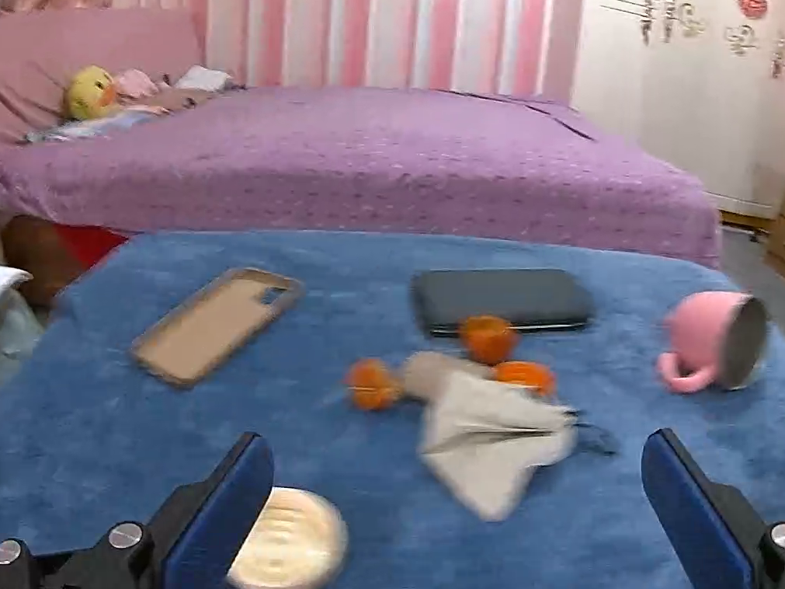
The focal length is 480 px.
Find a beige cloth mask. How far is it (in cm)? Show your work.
Pixel: (487, 434)
Edges: (435, 400), (533, 470)
Span in pixels = sqrt((533 - 435)^2 + (470 - 400)^2) = 120 px
Actual span: about 6.9 cm
Depth = focal length * actual span / span in pixels = 480 * 6.9 / 120 = 27.6 cm
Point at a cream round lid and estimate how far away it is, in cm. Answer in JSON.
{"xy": [293, 550], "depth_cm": 19.9}
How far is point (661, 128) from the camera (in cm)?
225.3
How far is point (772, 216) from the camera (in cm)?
248.1
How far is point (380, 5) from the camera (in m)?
2.388
